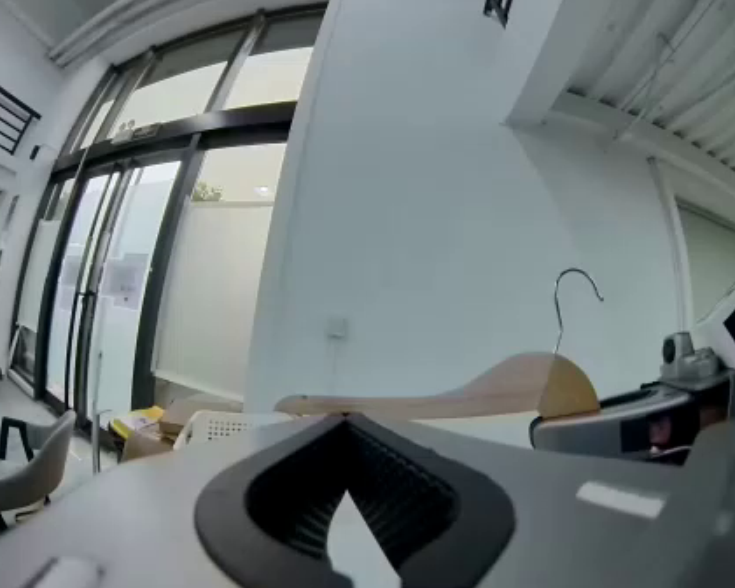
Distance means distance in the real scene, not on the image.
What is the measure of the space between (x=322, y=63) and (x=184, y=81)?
1896mm

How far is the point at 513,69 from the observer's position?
4.304ft

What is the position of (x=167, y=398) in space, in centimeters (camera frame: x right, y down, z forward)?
(-144.9, 77.6, 156.1)

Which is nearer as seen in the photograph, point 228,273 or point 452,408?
point 452,408

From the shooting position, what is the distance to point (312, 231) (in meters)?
1.166

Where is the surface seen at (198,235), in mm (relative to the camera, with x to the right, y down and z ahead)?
(-1163, -406, 1599)

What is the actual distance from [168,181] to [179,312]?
107.5 cm

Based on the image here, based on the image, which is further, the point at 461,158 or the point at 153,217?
the point at 153,217

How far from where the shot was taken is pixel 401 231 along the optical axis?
1.152 meters

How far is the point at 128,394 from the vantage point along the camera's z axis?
1.442m

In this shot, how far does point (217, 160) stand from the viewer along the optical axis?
1711 mm

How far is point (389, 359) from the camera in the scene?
3.501 feet

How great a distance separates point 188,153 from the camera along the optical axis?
64.25 inches

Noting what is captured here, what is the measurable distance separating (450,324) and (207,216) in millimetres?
1695

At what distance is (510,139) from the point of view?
3.999 feet

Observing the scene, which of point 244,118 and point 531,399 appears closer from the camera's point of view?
point 531,399

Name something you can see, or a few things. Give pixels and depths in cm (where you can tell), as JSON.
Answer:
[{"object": "hanger", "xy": [457, 392]}, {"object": "basket", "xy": [219, 426], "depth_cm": 62.9}]

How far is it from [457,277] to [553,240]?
54.3cm
